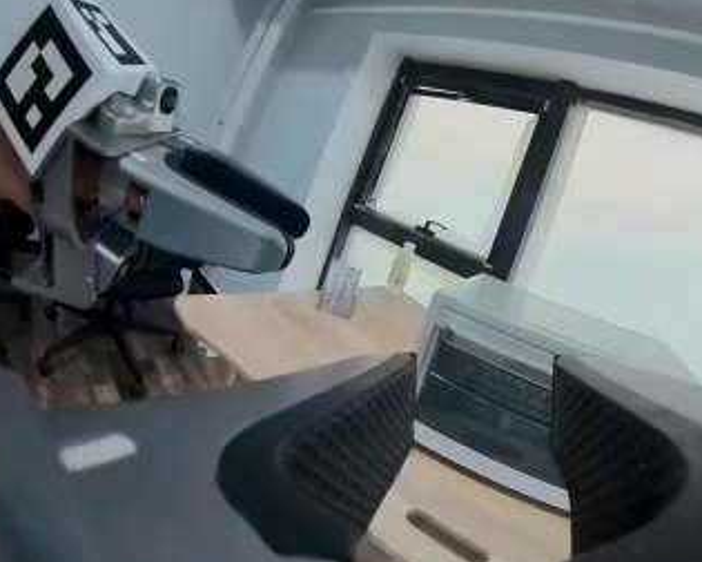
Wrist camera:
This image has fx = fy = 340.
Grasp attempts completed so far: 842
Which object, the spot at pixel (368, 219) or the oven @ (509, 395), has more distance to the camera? spot at pixel (368, 219)
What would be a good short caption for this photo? Robot grippers in a room with a toaster oven
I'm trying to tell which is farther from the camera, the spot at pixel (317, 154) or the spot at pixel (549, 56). spot at pixel (317, 154)
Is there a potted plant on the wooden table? No, there is no potted plant on the table.
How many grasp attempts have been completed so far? 842 grasp attempts
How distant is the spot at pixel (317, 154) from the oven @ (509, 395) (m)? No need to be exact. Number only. 1.4
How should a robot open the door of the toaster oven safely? Grip the door's handle and pull it open slowly, keeping the oven steady.
